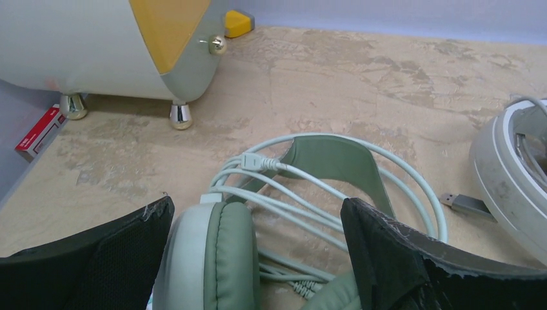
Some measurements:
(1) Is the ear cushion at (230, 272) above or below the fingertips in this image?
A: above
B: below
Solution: B
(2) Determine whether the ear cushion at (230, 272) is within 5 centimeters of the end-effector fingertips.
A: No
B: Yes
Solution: B
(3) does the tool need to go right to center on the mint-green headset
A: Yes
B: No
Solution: B
